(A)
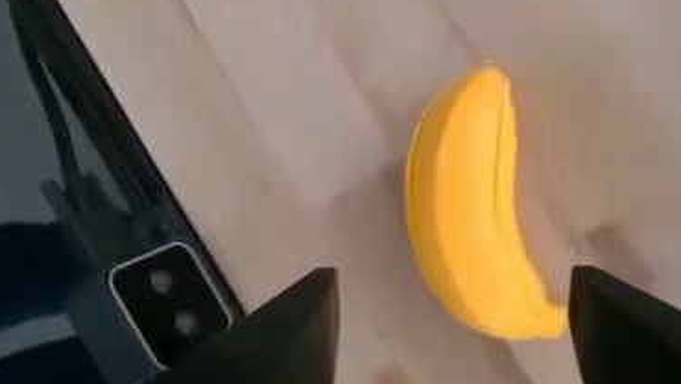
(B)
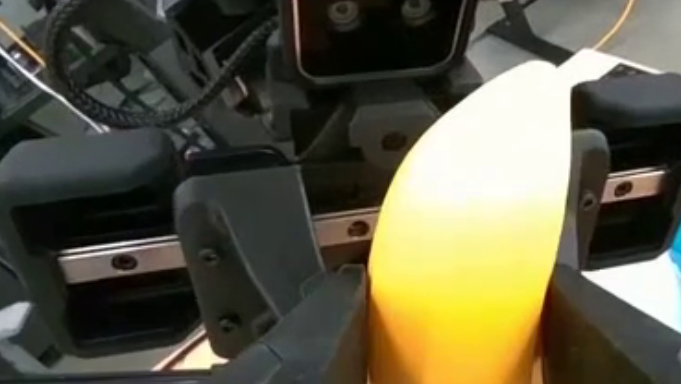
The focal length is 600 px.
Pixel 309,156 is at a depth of 16.1 cm.
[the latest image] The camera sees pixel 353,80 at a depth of 15.5 cm.
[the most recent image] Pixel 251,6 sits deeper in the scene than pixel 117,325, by 3.4 cm.
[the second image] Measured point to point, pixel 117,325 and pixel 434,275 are 11.7 cm apart.
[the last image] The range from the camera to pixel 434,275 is 8.4 cm.
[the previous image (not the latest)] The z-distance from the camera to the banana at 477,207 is 18.8 cm.
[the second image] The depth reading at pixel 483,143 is 8.7 cm.
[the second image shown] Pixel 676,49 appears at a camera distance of 202.5 cm.
